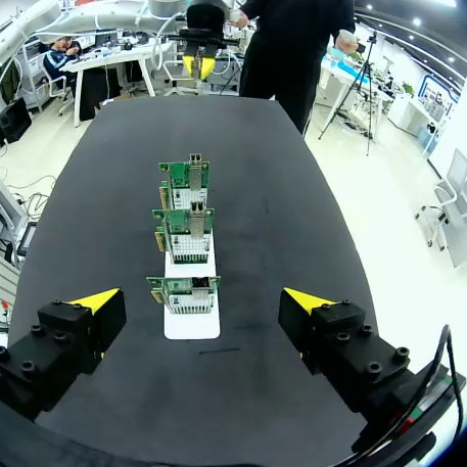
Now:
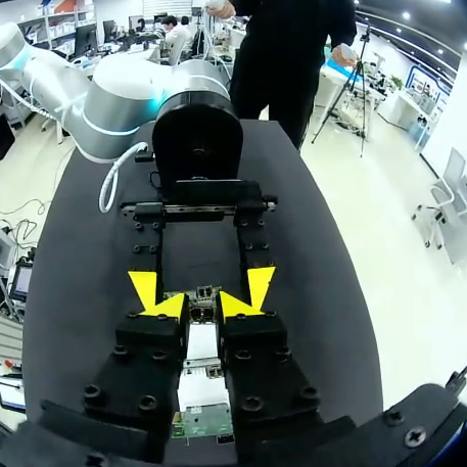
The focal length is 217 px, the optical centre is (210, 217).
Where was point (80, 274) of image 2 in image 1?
[93, 196]
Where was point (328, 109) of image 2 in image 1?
[335, 109]
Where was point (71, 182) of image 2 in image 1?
[93, 134]
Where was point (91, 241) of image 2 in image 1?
[107, 173]
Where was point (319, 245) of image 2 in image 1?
[307, 187]
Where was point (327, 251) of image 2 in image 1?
[314, 192]
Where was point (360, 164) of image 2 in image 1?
[365, 161]
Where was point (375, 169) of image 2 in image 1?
[380, 168]
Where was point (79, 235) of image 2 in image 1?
[97, 169]
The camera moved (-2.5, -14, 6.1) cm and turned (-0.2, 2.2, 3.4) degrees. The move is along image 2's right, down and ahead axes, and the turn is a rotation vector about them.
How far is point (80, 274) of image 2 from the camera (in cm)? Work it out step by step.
In image 1: (93, 196)
Lens distortion: too large to triangulate
Depth by eye ≈ 34.7 cm
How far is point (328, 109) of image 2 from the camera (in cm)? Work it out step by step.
In image 1: (335, 109)
Lens distortion: too large to triangulate
Depth by eye ≈ 191.5 cm
